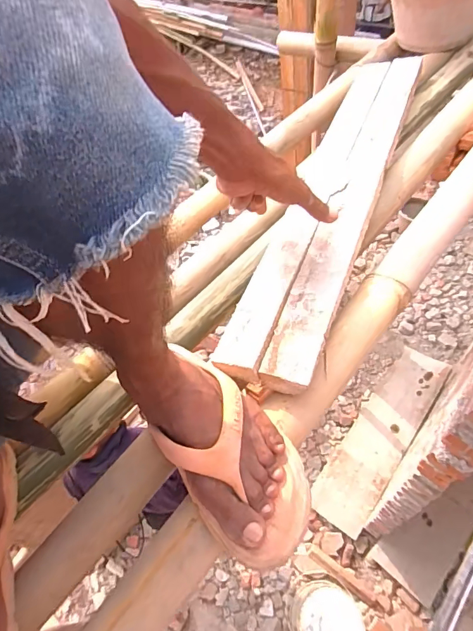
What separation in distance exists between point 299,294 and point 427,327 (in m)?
2.453

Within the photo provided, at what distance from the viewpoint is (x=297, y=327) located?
0.485 m

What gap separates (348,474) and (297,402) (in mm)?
1961

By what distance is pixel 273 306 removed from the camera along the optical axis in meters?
0.507

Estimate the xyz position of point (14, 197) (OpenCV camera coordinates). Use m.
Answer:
(-0.067, -0.036, 0.122)

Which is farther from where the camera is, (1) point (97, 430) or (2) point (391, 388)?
(2) point (391, 388)

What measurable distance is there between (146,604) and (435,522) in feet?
6.683

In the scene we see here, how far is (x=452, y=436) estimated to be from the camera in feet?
2.824

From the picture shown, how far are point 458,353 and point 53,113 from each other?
2.813 meters

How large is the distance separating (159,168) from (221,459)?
320mm

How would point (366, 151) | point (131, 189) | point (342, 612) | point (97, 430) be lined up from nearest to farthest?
1. point (131, 189)
2. point (97, 430)
3. point (366, 151)
4. point (342, 612)

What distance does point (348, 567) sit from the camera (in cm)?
204.8

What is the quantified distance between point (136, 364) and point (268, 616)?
212.6 centimetres

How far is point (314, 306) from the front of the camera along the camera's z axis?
1.627 feet

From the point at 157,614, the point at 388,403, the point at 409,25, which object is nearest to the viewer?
the point at 157,614

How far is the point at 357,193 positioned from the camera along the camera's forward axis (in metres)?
0.592

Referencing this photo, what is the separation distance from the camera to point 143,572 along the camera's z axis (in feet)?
1.352

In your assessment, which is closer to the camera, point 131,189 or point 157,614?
point 131,189

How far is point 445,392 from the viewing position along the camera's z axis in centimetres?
238.0

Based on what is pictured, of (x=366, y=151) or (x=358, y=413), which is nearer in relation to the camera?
(x=366, y=151)

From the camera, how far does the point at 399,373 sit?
2526 millimetres

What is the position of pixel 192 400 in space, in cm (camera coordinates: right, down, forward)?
(-4.2, 7.9, 40.5)

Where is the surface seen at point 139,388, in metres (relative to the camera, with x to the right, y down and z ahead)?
(-0.091, 0.067, 0.395)
